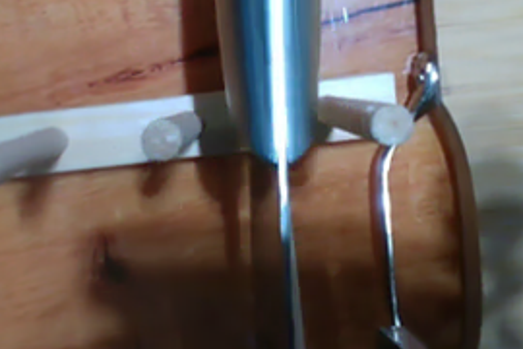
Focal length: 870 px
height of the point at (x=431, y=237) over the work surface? 0.0 cm.
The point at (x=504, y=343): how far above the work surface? 1.6 cm.
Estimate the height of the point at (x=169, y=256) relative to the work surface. 0.0 cm.
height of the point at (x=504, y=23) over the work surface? 1.7 cm.
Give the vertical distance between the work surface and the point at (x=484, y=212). 1.7 cm.
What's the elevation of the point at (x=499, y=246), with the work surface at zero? 1.7 cm.
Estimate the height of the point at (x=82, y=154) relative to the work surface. 1.9 cm.
